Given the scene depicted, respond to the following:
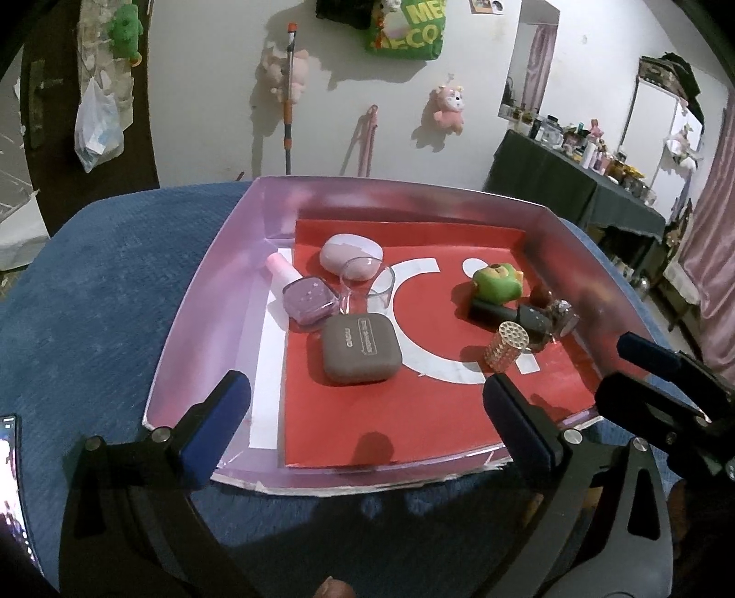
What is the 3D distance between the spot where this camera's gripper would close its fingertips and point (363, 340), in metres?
0.046

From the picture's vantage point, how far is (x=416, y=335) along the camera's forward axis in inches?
8.22

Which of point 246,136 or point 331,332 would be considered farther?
point 246,136

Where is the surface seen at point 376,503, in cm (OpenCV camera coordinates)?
(0.7, 11.1, 12.1)

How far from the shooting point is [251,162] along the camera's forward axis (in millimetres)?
1180

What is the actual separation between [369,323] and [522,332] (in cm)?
11.3

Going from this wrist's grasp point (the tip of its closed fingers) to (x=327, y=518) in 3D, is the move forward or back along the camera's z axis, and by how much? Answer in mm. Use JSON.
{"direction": "back", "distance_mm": 18}

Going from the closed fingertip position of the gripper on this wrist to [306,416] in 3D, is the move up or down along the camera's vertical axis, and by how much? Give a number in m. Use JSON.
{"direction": "down", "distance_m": 0.037}

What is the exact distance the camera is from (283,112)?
0.944m

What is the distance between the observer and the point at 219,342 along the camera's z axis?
0.510 feet

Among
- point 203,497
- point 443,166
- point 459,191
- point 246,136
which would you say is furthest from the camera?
point 443,166

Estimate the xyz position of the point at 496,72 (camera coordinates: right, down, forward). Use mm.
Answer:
(683, -1141, 1011)

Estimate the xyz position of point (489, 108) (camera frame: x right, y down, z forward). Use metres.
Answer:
(0.664, -0.987, 1.167)

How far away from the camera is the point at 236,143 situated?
1.090 m

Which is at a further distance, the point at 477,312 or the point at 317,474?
the point at 477,312

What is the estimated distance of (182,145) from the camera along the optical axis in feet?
3.302

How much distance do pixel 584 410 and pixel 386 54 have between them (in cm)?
128.3

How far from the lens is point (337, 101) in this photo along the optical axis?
105.9cm

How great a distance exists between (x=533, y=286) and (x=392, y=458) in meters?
0.228

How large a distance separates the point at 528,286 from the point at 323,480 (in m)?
0.264

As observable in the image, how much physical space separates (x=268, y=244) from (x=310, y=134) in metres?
1.123

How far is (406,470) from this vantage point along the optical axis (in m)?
0.131

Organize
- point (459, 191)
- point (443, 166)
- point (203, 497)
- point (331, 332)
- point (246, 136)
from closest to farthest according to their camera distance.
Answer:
point (203, 497)
point (331, 332)
point (459, 191)
point (246, 136)
point (443, 166)

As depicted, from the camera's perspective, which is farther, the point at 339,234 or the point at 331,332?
the point at 339,234

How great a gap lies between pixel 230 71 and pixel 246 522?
1.398 m

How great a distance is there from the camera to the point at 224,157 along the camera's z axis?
1.122 metres

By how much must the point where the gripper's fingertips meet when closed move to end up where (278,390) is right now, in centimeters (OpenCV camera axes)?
(-5.4, 2.5, 3.3)
